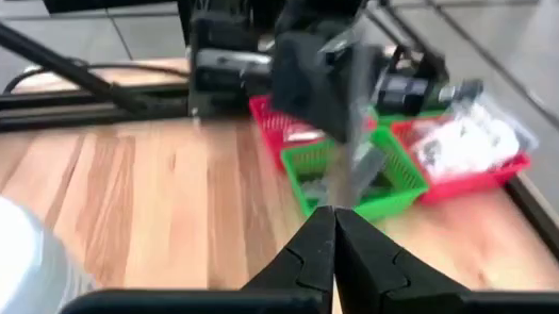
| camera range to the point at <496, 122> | 438 millimeters |
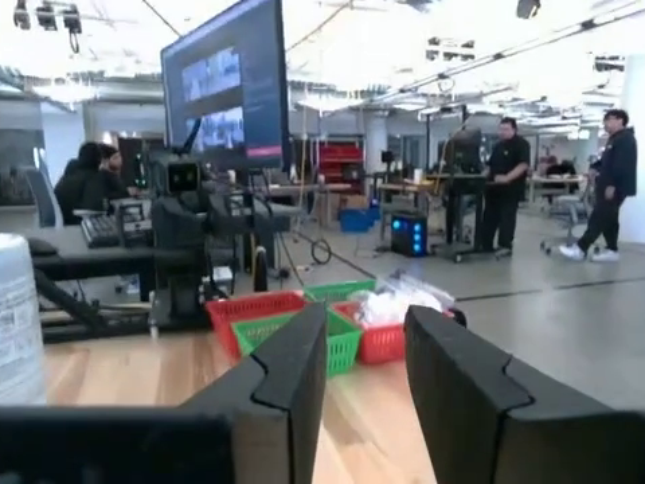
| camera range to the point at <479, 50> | 5549 millimeters |
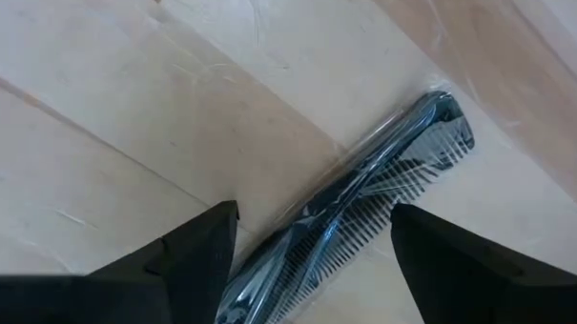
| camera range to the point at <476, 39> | 100 millimeters |
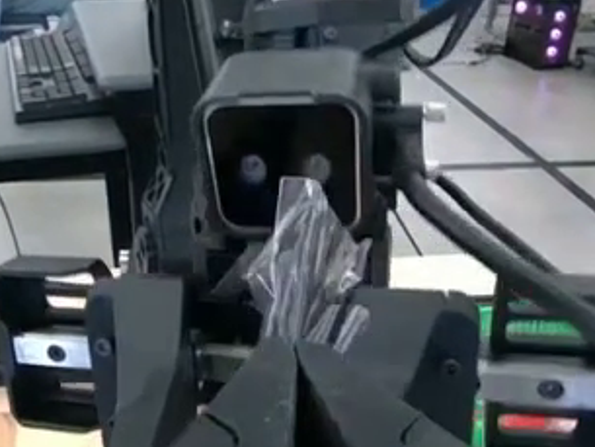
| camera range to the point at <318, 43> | 237 millimeters |
